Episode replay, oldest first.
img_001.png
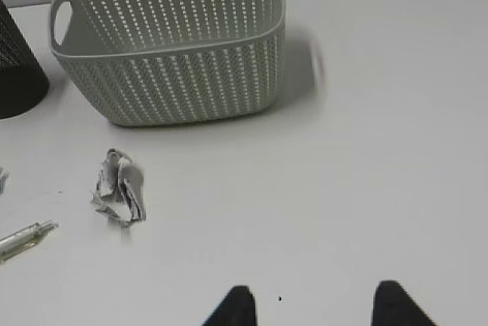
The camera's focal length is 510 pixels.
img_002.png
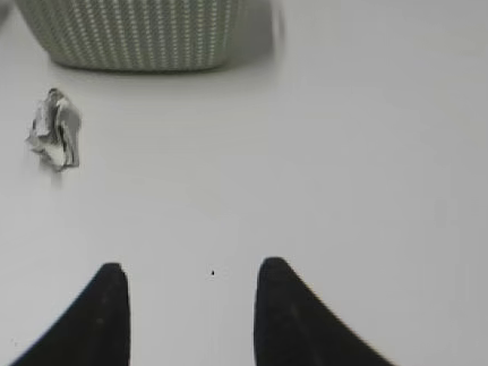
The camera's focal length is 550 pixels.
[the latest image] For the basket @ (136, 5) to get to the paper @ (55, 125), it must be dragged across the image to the left.
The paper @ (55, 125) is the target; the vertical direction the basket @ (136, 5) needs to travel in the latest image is down.
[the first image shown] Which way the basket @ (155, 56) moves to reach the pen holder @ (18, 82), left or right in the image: left.
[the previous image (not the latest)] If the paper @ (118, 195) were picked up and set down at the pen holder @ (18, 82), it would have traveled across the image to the left.
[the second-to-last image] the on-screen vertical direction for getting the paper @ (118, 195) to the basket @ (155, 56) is up
